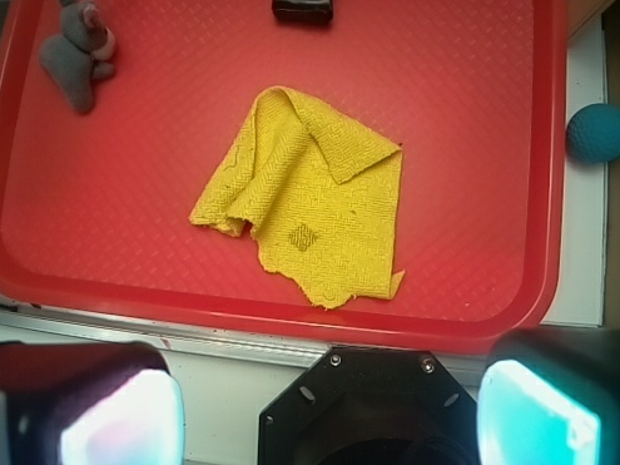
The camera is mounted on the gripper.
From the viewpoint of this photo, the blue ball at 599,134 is 27.7 cm away.
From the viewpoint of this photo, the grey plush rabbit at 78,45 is 27.6 cm away.
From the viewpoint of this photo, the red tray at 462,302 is 29.3 cm away.
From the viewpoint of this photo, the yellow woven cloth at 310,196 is 29.4 cm away.
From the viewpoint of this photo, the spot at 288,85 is 30.1 cm away.
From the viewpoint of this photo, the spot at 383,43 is 30.1 cm away.
